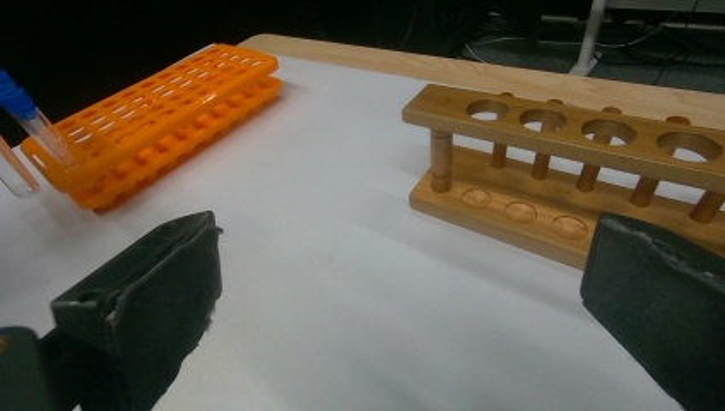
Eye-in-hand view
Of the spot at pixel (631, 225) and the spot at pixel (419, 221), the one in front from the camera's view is the spot at pixel (631, 225).
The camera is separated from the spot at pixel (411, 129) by 35.5 cm.
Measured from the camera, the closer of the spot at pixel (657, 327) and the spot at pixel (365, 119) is the spot at pixel (657, 327).
